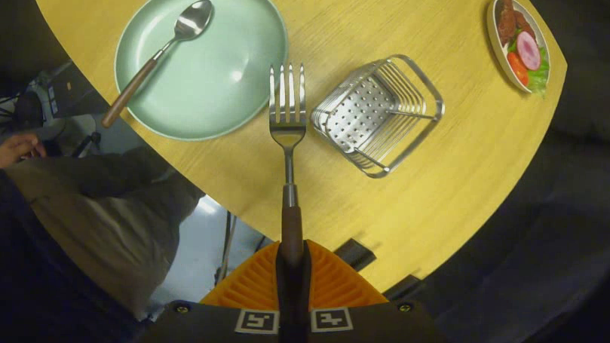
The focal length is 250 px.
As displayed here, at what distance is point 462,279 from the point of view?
42.0 centimetres

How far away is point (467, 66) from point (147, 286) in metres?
0.616

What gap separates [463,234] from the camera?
0.354 metres

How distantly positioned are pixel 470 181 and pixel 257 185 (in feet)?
1.028

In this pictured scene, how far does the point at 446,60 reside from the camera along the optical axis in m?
0.265

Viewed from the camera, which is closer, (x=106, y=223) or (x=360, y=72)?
(x=360, y=72)

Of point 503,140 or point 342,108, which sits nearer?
point 342,108

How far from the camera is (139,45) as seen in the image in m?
0.214

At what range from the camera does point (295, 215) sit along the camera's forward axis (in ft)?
0.469

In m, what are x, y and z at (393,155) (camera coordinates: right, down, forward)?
(0.112, -0.021, 0.298)

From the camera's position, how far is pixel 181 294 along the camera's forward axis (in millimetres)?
1161

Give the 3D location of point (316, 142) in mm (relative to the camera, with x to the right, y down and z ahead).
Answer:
(13, -39, 289)

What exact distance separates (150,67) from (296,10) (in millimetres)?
190

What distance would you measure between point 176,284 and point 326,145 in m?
1.375

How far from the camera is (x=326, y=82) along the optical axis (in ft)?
0.876

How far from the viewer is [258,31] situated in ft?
0.762

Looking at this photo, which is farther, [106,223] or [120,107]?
[106,223]
